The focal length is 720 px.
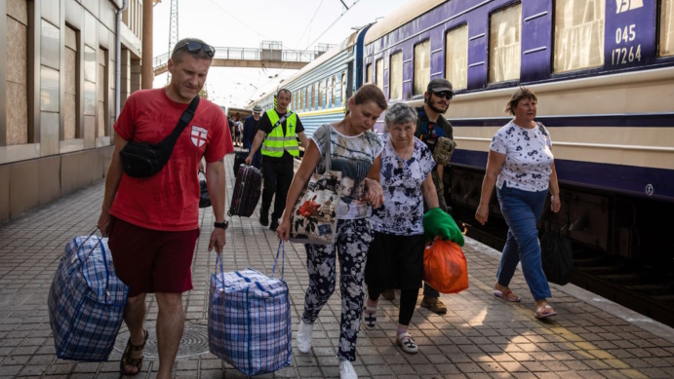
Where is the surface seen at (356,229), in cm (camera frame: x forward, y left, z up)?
(402, -11, -22)

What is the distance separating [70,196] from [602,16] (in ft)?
32.1

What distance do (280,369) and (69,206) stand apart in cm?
830

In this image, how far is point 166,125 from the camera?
350 cm

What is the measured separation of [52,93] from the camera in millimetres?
11908

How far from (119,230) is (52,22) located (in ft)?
31.0

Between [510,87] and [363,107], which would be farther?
[510,87]

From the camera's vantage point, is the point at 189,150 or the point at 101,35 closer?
the point at 189,150

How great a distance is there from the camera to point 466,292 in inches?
235

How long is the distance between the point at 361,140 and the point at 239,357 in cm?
132

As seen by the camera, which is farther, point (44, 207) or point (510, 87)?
point (44, 207)

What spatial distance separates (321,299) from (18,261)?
154 inches

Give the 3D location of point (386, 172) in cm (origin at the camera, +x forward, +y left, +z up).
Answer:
(449, -31, 10)

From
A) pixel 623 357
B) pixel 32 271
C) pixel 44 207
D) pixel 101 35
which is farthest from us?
pixel 101 35

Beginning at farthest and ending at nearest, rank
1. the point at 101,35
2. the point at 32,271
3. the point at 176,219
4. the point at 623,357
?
the point at 101,35 > the point at 32,271 > the point at 623,357 > the point at 176,219

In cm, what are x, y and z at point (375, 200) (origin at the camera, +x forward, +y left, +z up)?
(399, -21, -6)

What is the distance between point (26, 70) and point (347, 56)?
7271 millimetres

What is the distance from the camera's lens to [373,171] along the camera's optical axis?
4107 millimetres

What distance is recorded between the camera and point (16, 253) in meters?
7.20

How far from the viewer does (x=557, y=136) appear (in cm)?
686

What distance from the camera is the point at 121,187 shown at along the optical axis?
3.59m

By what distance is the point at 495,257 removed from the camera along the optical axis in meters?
7.49

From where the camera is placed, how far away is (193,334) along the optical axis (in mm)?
4714
